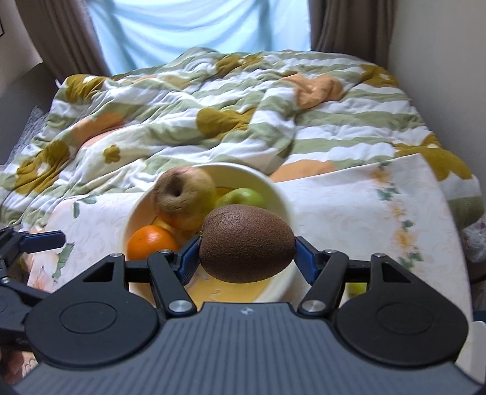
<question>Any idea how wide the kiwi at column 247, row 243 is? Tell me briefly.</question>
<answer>It measures about 5.2 cm.</answer>
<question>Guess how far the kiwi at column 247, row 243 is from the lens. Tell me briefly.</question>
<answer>Close to 11.2 cm.</answer>
